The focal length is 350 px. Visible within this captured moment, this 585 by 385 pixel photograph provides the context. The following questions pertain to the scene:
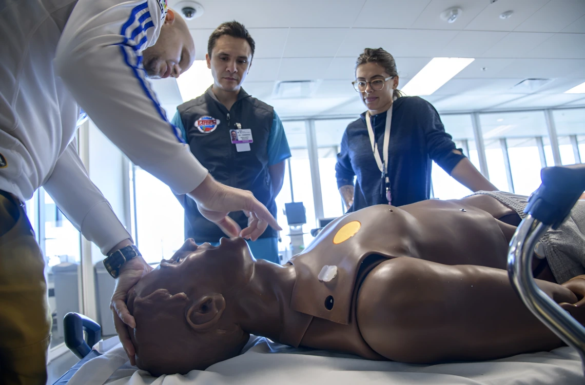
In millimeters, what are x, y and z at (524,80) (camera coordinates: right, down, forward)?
(3418, -1654, 5211)

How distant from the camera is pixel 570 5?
3521mm

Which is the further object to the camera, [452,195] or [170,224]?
[452,195]

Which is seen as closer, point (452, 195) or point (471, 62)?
point (471, 62)

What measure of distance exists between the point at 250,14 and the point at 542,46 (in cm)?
356

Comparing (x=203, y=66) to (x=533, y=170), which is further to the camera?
(x=533, y=170)

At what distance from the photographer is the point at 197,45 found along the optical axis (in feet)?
12.0

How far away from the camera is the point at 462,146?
25.7ft

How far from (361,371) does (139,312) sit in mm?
538

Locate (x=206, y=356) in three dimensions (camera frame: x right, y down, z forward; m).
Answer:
(-0.21, 0.41, 0.88)

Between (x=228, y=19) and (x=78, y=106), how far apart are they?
2768 mm

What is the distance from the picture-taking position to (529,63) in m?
4.66

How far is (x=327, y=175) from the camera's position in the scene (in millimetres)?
6609

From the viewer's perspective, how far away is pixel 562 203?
44cm

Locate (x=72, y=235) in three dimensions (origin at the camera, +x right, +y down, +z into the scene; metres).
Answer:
(-2.17, 0.42, 3.49)

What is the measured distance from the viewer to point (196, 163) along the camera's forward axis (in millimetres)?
779

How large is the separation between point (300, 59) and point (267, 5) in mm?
1039

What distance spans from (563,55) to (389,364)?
541 cm

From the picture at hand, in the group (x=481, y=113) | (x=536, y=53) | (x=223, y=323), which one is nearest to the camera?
(x=223, y=323)

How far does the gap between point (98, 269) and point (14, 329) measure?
11.6ft

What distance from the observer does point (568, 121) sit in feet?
23.4

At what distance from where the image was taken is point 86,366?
862mm

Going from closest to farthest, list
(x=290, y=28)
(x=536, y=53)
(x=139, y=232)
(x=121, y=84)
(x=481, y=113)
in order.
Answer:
(x=121, y=84) < (x=290, y=28) < (x=536, y=53) < (x=139, y=232) < (x=481, y=113)
